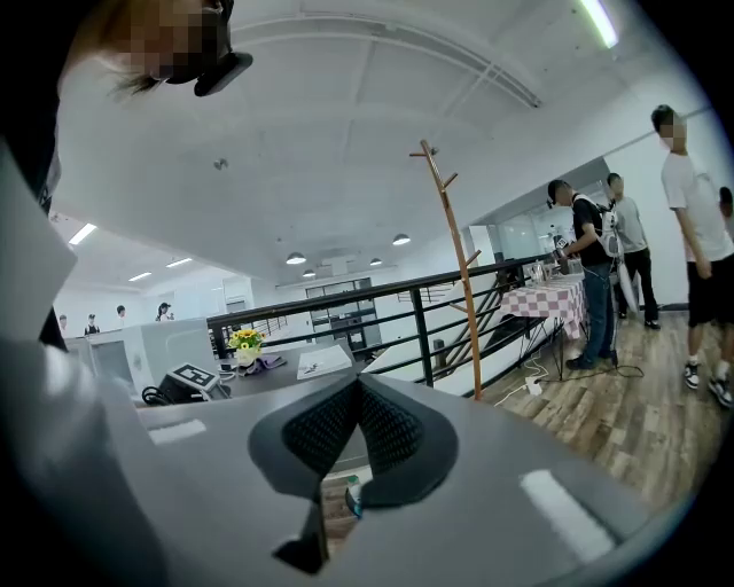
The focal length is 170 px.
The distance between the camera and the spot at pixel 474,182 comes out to 3.0 m.
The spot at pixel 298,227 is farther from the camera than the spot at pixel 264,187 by 1.6 m.
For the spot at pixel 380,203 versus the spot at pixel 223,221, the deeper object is the spot at pixel 380,203.
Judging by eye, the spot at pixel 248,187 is 2.6 m from the camera.
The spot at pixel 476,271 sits 1.3 m from the camera.
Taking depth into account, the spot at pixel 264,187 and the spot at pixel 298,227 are 1.6 m apart.
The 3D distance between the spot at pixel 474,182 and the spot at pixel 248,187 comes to 4.6 m.
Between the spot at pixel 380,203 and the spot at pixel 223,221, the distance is 3.6 m.
